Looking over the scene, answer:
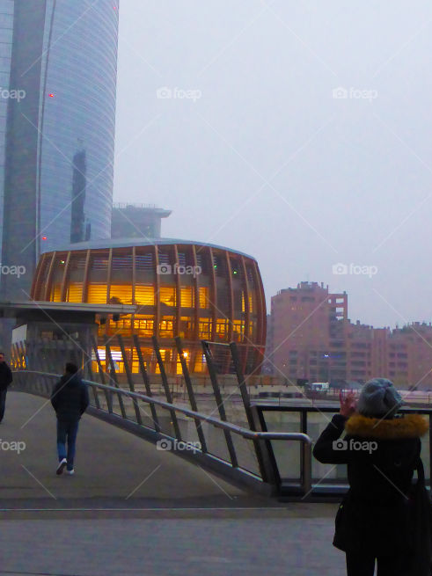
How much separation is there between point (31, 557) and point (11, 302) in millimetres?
24258

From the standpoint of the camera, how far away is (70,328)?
34.2m

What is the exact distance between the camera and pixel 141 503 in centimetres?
993

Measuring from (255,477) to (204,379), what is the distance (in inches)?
214

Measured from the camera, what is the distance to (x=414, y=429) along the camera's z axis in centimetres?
401

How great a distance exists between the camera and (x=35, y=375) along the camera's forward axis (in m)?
34.0

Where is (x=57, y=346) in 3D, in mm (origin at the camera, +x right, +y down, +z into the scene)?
(-5479, 2020, 32038)

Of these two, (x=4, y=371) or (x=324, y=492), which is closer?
(x=324, y=492)

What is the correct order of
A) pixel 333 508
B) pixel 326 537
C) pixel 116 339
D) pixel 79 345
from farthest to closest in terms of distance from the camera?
pixel 79 345
pixel 116 339
pixel 333 508
pixel 326 537

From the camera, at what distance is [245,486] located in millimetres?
11079

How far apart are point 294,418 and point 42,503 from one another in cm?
309

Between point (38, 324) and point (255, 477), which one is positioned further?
point (38, 324)

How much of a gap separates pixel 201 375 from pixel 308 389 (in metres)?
54.4

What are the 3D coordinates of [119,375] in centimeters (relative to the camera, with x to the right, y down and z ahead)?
(-215, 193, 2061)

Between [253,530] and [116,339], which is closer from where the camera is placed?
[253,530]

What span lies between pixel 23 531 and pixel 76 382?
4066mm

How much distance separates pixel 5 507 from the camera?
371 inches

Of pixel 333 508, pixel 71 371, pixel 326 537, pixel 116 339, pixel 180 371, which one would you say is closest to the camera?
pixel 326 537

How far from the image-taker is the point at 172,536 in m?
8.00

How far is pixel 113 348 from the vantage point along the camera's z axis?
67.4ft

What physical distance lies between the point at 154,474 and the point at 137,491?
4.46ft

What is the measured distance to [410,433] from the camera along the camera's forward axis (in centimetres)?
400

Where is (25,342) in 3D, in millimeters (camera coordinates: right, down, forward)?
(-7808, 2259, 37978)
